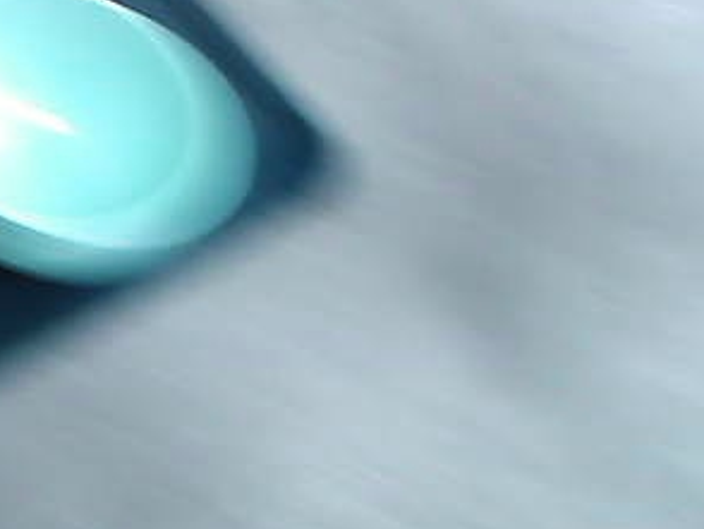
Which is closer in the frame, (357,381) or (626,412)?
(357,381)

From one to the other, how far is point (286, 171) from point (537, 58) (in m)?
0.216

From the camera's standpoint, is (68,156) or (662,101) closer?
(68,156)

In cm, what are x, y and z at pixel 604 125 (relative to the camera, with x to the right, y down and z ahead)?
(14.1, -7.6, 63.8)

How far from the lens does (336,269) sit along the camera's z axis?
18.76 inches

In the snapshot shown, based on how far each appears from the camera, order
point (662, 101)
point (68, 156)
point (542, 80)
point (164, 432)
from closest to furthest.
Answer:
point (164, 432) → point (68, 156) → point (542, 80) → point (662, 101)

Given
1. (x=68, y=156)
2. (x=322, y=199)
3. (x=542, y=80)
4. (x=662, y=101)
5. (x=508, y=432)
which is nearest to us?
(x=68, y=156)

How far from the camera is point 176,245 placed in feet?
1.452

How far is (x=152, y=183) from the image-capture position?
0.425 meters

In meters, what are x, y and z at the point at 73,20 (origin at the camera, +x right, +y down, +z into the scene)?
(-0.106, -0.093, 0.421)

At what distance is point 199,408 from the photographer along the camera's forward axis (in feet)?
1.315

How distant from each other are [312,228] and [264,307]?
0.180 feet

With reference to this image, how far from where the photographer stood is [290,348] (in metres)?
0.438

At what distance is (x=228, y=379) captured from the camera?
41.5 cm

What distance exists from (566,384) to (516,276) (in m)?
0.059

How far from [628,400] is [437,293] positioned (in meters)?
0.104

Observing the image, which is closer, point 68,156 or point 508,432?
point 68,156

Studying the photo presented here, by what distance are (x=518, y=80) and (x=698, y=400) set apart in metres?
0.205

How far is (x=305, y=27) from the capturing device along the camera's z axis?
1.863ft

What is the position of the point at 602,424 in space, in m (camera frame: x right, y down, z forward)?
(0.112, 0.072, 0.494)

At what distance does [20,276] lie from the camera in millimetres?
398

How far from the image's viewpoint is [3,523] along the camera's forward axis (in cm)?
33.9

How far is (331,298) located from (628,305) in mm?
170
